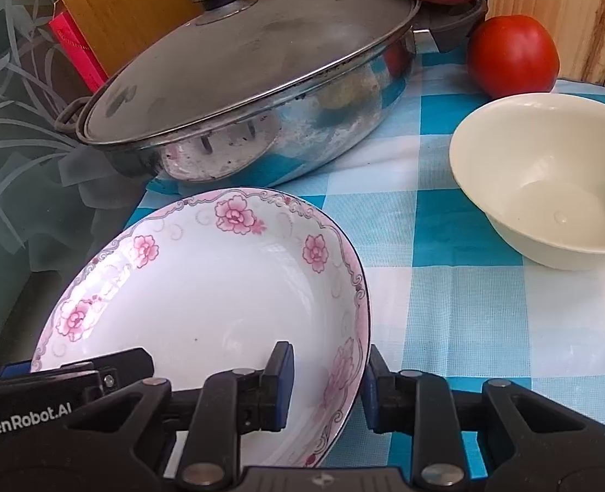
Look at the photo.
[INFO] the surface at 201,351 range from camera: 17.9 cm
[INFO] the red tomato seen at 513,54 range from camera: 22.5 cm
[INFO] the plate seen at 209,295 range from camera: 19.6 cm
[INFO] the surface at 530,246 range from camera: 14.5 cm
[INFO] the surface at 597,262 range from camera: 14.2 cm
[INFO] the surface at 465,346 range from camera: 15.9 cm
